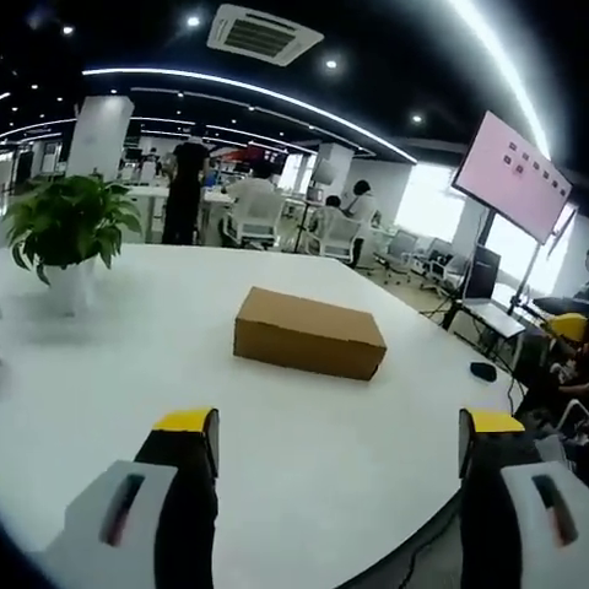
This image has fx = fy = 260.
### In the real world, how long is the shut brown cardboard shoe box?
294 mm.

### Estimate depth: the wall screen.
746 mm.

